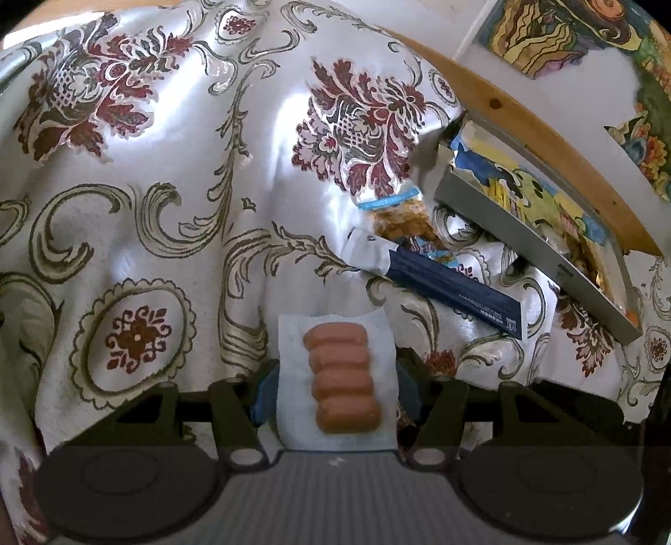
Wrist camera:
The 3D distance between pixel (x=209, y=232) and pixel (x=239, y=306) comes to 2.6 inches.
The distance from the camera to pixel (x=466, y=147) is 14.1 inches.
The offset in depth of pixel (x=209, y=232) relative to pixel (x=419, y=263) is -2.2 inches.
